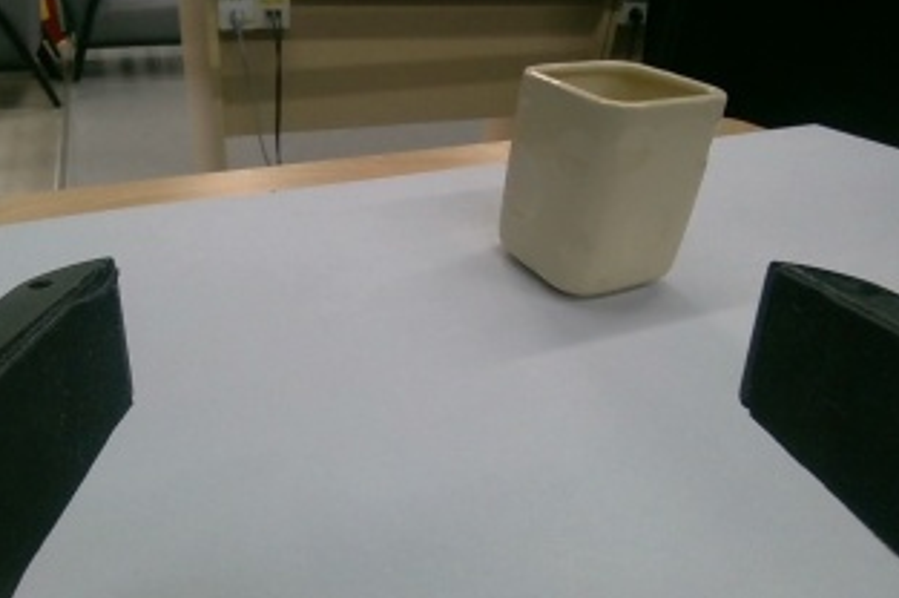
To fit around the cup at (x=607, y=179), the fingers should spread 3.8 inches.
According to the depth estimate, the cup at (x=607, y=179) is 11.7 inches from the camera.
